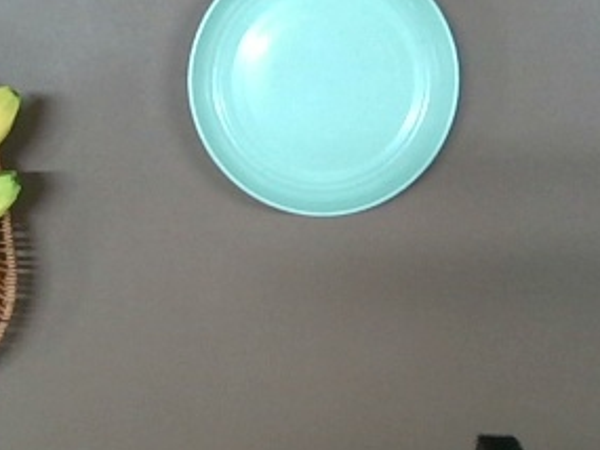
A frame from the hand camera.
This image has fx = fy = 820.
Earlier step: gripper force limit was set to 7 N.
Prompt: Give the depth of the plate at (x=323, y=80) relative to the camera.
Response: The depth is 61.4cm.

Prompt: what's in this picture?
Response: A light turquoise plate on a grey surface, with part of a woven brown basket and some yellow and green items at the left edge and a small black thing at the bottom.

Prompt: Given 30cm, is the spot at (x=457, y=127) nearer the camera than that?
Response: no

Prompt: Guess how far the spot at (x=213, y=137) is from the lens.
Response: Somewhere near 60.5cm.

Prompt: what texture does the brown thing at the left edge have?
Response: woven, like wicker

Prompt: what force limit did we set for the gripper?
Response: 7 N

